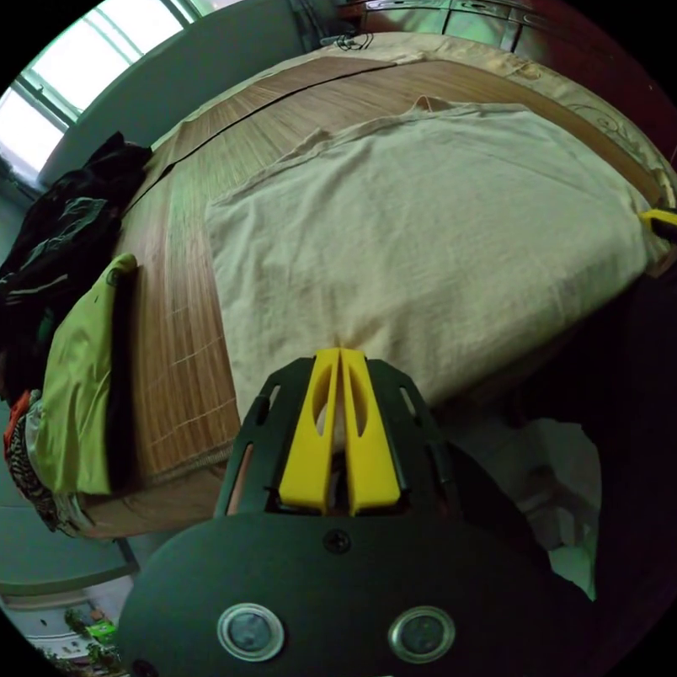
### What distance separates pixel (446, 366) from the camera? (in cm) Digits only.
19.4

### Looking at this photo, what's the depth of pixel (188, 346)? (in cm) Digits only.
30.1

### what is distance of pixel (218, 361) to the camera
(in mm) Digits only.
278

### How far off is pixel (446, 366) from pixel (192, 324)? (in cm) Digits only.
33.5

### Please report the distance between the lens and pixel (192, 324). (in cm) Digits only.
31.3

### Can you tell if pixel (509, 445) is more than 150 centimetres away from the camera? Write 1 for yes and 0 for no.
0

